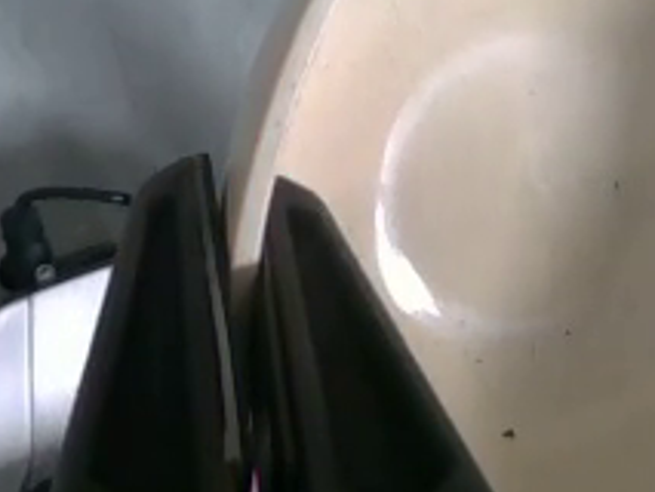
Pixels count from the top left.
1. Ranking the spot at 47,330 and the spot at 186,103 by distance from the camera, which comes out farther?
The spot at 186,103.
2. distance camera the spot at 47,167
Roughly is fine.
About 30 inches.
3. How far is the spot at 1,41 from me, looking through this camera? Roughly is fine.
About 29 inches.
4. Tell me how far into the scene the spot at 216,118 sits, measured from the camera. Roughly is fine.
About 33 inches.
